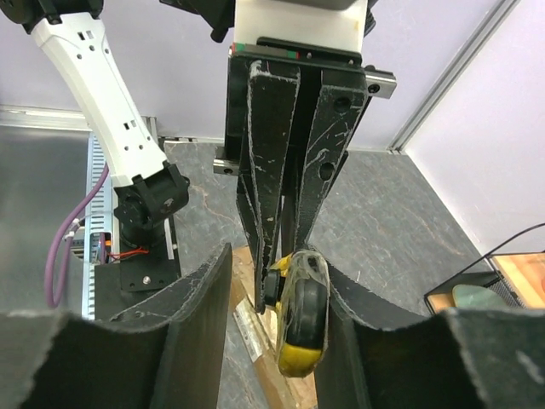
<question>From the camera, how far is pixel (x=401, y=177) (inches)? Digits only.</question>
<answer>35.8</answer>
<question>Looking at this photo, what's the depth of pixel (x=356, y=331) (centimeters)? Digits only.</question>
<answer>6.3</answer>
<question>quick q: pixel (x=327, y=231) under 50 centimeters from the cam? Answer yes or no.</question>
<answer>No.</answer>
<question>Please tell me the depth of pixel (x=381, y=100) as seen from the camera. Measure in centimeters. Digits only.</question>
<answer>89.7</answer>
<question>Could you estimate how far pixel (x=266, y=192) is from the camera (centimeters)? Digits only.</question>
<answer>16.6</answer>
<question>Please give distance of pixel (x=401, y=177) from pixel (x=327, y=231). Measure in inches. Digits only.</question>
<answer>13.9</answer>
